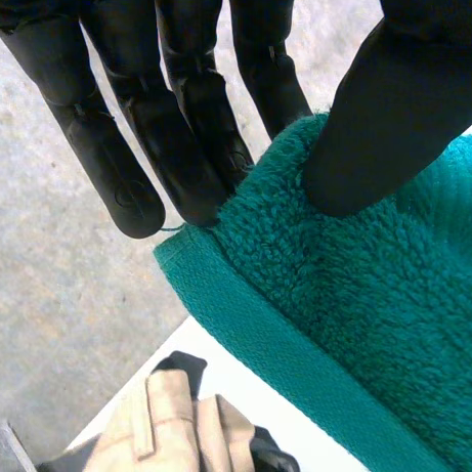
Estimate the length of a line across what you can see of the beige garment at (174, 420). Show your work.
True size ~ 10.4 cm
Edges: (110, 420), (249, 420)
Size in pixels = 249 - 110 = 139 px
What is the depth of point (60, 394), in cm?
60.9
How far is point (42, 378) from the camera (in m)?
0.598
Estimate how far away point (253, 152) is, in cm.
71.1
